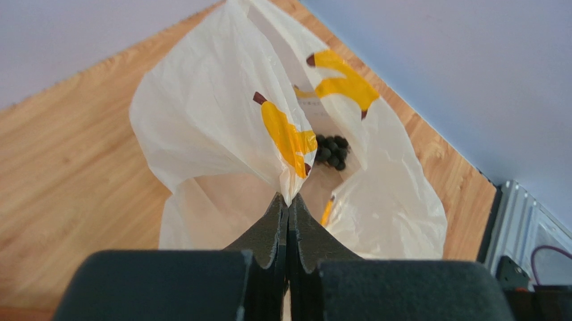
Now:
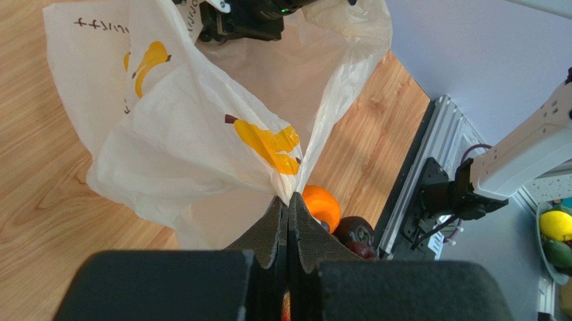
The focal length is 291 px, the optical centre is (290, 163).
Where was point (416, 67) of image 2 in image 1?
[477, 155]
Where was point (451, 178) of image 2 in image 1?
[532, 278]
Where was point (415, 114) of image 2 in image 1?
[481, 207]
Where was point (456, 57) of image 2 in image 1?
[521, 147]
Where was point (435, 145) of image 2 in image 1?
[508, 240]
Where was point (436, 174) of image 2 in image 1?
[514, 276]
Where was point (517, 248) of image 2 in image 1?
out of view
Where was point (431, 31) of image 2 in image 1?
[490, 125]
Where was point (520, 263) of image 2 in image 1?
out of view
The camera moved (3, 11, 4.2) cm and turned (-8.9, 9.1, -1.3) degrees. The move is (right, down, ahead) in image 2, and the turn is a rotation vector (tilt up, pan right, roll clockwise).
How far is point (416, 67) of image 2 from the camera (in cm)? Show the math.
Same point in image 1: (477, 155)
Lens distortion: small
Without the rotation = (477, 155) rotated by (8.9, -9.1, 1.3) degrees = (420, 115)
Disparity in y = 115 - 67 = 48 px
Pixels from centre = 115 - 163 = -48 px
Depth = (focal length * move down - pixels from centre * move ahead) / disparity = (291 * 11 - (-48) * 4.2) / 48 = (3201 - (-201.6)) / 48 = 3402.6 / 48 = 70.9 cm
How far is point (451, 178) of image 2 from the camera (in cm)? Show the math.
Same point in image 1: (532, 278)
Lens distortion: small
Without the rotation = (532, 278) rotated by (8.9, -9.1, 1.3) degrees = (452, 224)
Disparity in y = 224 - 178 = 46 px
Pixels from centre = 224 - 163 = 61 px
Depth = (focal length * move down - pixels from centre * move ahead) / disparity = (291 * 11 - 61 * 4.2) / 46 = (3201 - 256.2) / 46 = 2944.8 / 46 = 64.0 cm
